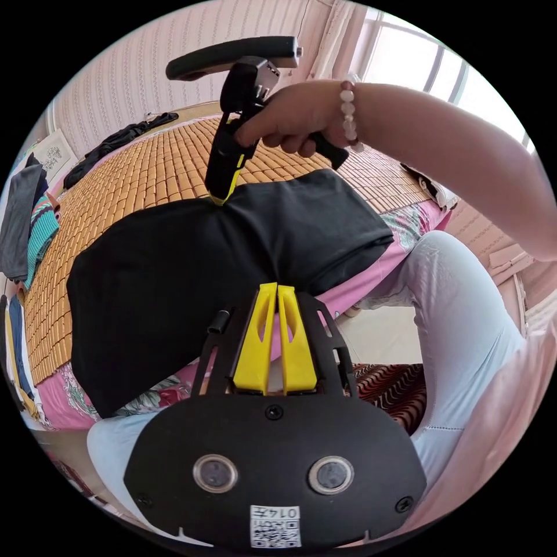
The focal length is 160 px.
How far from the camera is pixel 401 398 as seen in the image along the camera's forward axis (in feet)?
0.673

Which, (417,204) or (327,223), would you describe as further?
(417,204)

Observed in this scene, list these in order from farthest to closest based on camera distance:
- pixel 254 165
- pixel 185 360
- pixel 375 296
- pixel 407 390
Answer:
pixel 375 296 > pixel 254 165 > pixel 407 390 > pixel 185 360

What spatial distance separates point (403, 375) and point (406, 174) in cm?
76.0

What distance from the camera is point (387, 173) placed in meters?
0.434

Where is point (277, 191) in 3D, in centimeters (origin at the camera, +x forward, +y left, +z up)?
(25.9, 0.7, 16.2)

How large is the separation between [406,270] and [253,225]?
1.236 feet

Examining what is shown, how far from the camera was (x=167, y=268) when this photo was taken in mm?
179

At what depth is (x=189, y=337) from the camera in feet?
0.526

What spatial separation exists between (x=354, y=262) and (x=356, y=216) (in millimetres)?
95

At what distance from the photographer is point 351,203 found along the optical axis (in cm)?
27.6

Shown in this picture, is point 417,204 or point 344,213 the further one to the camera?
point 417,204

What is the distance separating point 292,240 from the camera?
0.219 m

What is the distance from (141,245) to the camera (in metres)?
0.182

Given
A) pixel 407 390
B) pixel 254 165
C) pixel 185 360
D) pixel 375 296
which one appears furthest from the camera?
pixel 375 296

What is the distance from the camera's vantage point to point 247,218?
222 mm

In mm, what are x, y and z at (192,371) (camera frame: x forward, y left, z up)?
(158, 103, -100)

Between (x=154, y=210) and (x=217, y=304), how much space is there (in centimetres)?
19.6

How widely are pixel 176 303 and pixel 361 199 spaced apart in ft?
1.211

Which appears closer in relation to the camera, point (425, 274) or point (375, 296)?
point (425, 274)

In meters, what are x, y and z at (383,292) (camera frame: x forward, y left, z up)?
(0.453, -0.322, -0.023)

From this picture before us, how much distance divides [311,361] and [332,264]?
0.172m

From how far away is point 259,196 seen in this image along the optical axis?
0.814 feet
